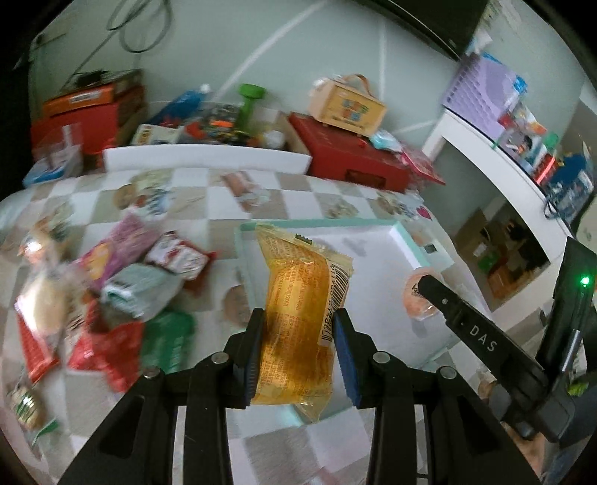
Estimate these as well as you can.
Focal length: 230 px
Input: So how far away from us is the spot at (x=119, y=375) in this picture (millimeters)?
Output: around 120 mm
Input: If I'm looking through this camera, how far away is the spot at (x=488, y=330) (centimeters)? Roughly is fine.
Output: around 9 cm
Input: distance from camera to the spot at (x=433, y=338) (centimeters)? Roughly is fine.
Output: around 28 cm
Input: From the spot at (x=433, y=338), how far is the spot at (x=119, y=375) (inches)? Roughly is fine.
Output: around 15 in
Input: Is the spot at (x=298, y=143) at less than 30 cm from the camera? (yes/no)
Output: no
